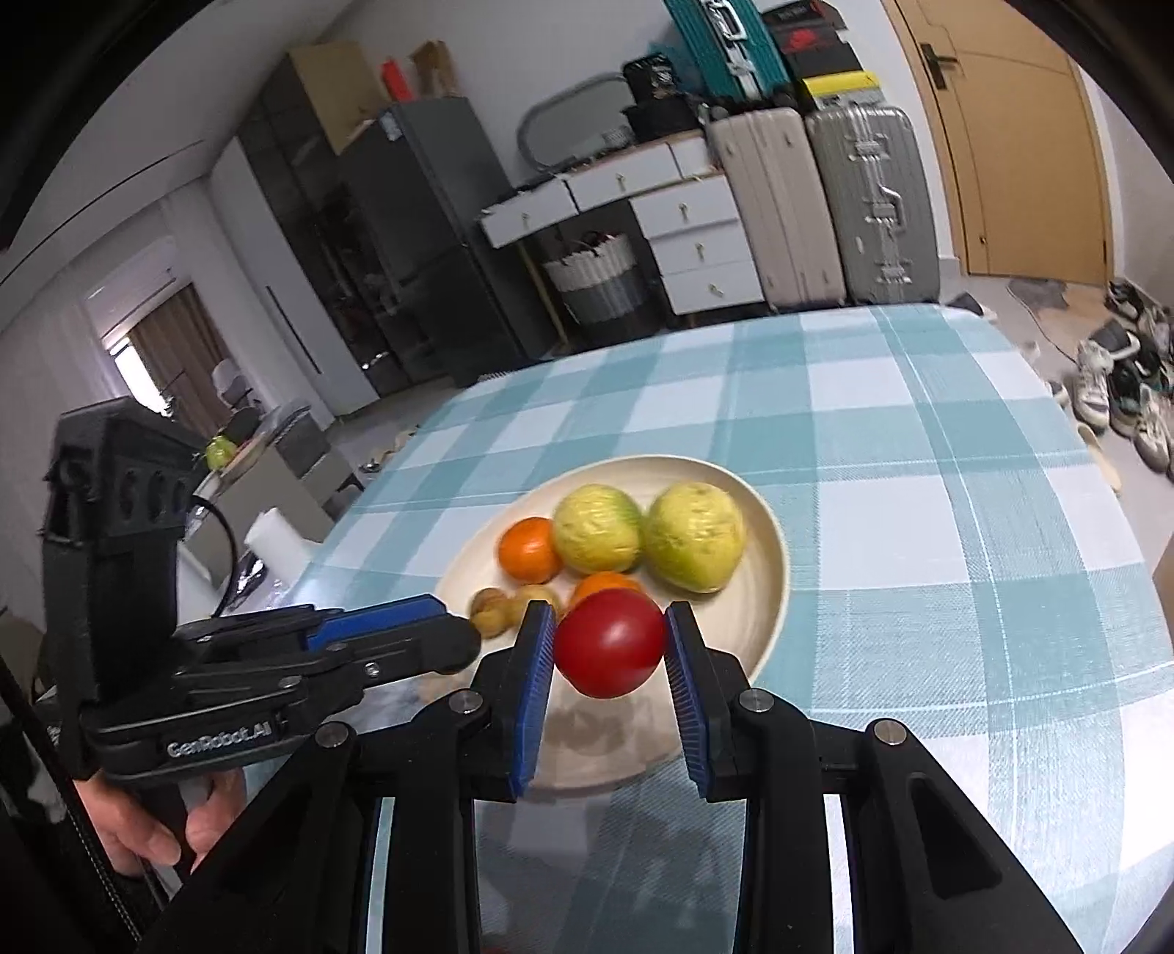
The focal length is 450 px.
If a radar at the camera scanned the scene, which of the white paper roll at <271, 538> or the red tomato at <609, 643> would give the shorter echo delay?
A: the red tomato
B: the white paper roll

A: the red tomato

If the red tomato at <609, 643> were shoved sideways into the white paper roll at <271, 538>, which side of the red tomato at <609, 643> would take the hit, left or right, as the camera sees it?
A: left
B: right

A: left

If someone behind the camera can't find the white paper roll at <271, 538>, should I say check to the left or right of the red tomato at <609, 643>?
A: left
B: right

A: left

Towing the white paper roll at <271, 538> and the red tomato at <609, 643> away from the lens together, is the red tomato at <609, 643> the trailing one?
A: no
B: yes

B: yes

